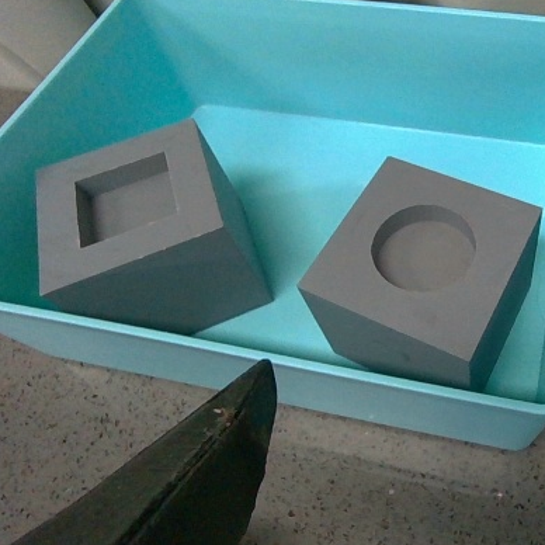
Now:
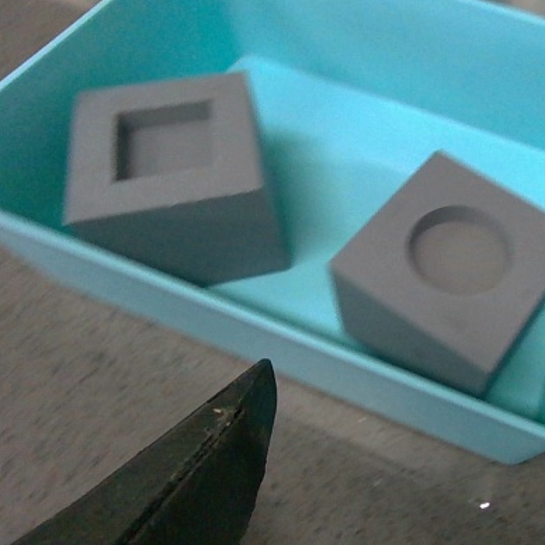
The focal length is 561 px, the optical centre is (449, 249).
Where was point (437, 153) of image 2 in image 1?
[388, 160]
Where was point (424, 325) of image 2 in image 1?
[399, 326]
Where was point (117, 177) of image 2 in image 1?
[85, 243]
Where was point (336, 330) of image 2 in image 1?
[326, 351]
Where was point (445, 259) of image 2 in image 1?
[413, 259]
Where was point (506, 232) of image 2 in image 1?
[467, 222]
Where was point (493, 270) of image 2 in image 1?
[461, 261]
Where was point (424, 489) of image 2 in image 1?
[438, 490]
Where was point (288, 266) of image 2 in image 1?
[271, 298]
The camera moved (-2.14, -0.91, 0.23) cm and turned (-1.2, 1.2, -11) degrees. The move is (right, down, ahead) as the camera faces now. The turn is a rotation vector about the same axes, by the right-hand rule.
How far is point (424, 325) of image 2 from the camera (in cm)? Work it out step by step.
Match in image 1: (399, 326)
Lens distortion: small
Without the rotation = (399, 326) rotated by (1.2, -1.2, 11) degrees = (375, 302)
Parallax in x = 375 - 424 = -49 px
Pixels from centre = 375 - 449 = -74 px
Depth = (focal length * move right - pixels from centre * move ahead) / parallax = (561 * (-2.14) - (-74) * 0.23) / (-49) = (-1200.54 - (-17.02)) / (-49) = -1183.52 / (-49) = 24.2 cm
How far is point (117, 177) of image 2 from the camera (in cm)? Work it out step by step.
Match in image 1: (85, 243)
Lens distortion: small
Without the rotation = (85, 243) rotated by (1.2, -1.2, 11) degrees = (77, 160)
Parallax in x = 77 - 117 = -40 px
Pixels from centre = 77 - 449 = -372 px
Depth = (focal length * move right - pixels from centre * move ahead) / parallax = (561 * (-2.14) - (-372) * 0.23) / (-40) = (-1200.54 - (-85.56)) / (-40) = -1114.98 / (-40) = 27.9 cm
